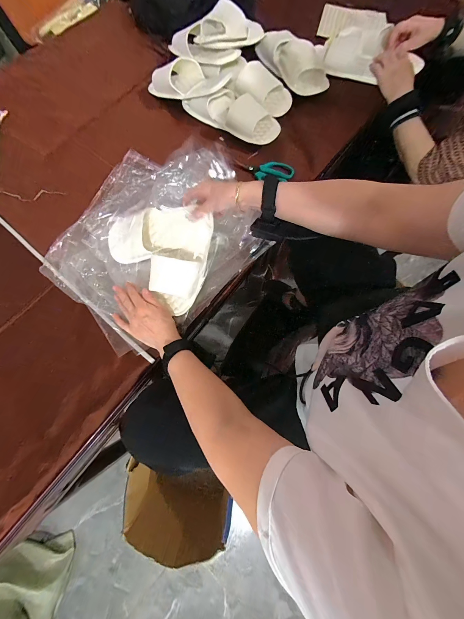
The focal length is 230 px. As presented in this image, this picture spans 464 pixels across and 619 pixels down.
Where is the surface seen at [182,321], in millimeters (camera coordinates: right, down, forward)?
(-102, 26, 473)

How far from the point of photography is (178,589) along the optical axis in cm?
94.6

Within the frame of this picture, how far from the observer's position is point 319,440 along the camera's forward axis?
0.755 ft

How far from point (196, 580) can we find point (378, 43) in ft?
6.457

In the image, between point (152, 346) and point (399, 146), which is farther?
point (399, 146)

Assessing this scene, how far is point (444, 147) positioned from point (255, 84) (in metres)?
0.505

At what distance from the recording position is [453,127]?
0.585 m

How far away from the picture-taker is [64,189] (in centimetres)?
58.1

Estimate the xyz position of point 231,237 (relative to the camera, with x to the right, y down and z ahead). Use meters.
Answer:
(-0.001, -0.152, 0.482)

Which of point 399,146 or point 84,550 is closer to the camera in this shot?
point 399,146

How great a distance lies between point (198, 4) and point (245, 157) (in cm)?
64.2

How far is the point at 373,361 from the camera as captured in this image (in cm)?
27.4

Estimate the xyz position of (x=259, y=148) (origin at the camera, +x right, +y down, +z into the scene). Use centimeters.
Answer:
(6.9, -40.2, 56.9)

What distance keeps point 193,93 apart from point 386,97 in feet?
1.753

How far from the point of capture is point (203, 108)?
0.595 metres

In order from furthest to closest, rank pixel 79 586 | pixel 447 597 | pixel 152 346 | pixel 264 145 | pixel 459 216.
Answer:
1. pixel 79 586
2. pixel 264 145
3. pixel 152 346
4. pixel 459 216
5. pixel 447 597

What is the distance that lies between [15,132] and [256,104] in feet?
2.128

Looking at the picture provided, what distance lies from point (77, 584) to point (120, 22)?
2050 mm

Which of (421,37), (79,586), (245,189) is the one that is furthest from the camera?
(79,586)

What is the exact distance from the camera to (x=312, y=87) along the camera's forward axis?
61.0 cm

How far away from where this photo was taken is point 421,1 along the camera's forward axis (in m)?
0.860

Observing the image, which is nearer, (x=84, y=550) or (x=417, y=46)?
(x=417, y=46)

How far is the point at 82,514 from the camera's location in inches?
41.09
